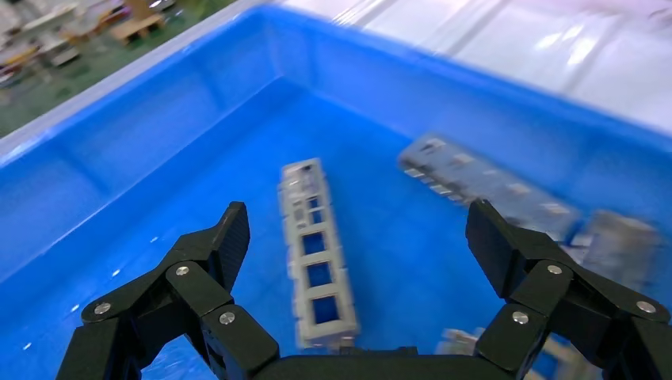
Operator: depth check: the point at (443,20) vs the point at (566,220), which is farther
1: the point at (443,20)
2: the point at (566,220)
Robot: 1
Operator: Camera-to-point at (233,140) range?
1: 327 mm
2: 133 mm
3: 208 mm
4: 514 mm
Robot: 1
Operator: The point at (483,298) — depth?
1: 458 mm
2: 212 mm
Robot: 2
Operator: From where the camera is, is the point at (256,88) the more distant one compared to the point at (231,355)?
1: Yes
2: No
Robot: 1
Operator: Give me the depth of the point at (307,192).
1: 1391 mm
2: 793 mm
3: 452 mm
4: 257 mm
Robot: 4
